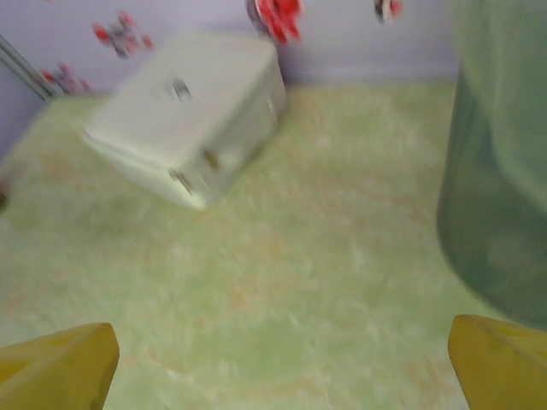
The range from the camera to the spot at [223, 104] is 0.421 metres.
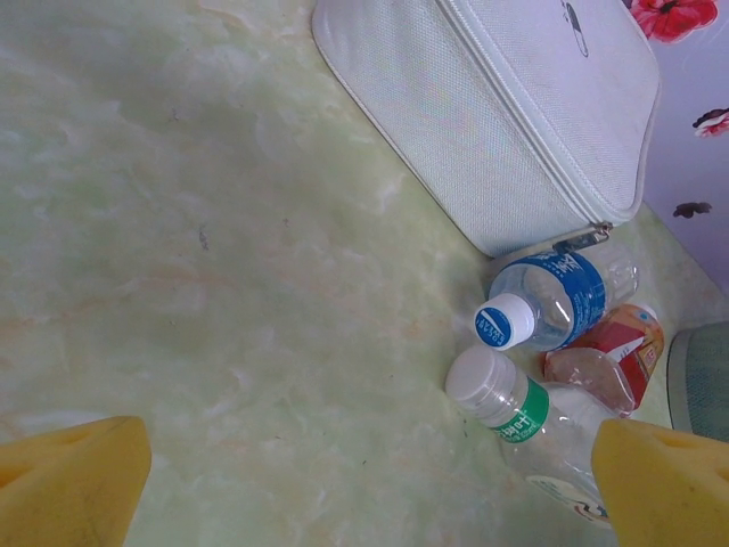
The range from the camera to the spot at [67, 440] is 0.076 metres.
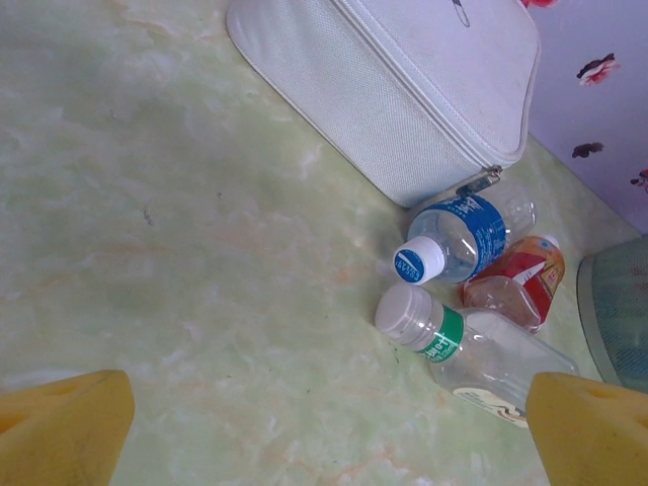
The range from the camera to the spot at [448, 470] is 0.281 metres.
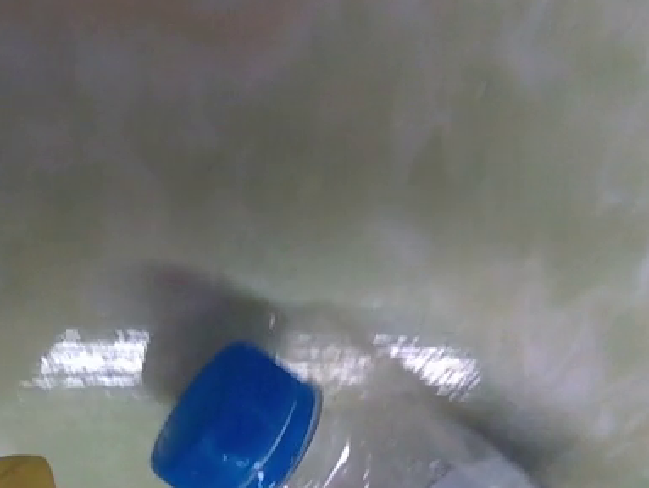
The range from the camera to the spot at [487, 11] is 0.147 metres.
